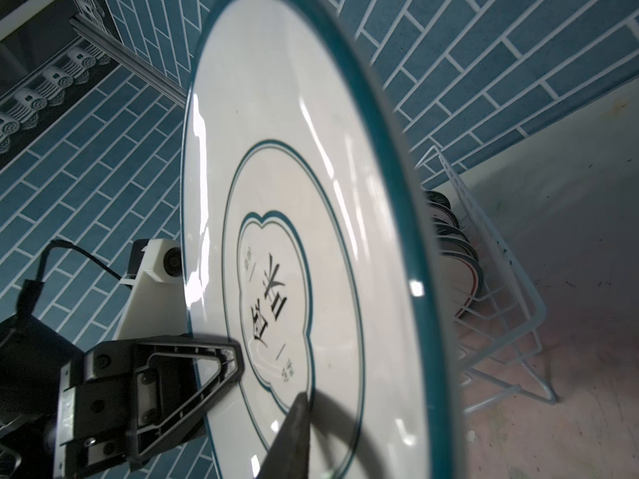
- The spot at pixel [530, 400] — depth? Round it.
- about 22 cm
- how far between the spot at pixel [530, 400] and the spot at pixel [22, 238]
Round it.
- about 97 cm
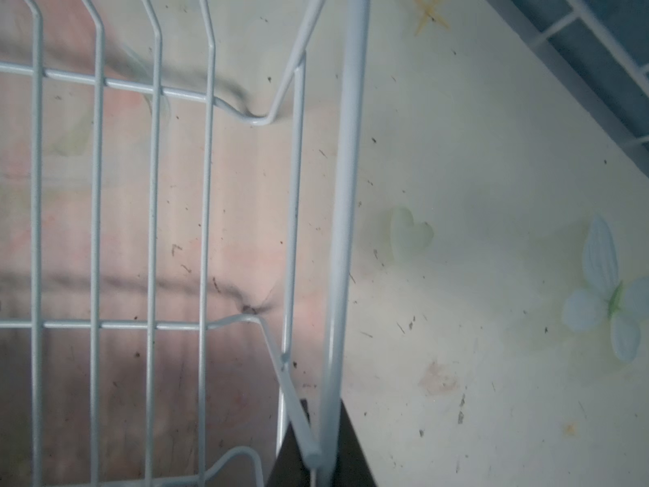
- The spot at pixel [49, 156] — depth? Round it.
- about 14 cm
- how far between the spot at pixel [463, 192] and the spot at pixel [77, 405]
Round it.
- about 27 cm
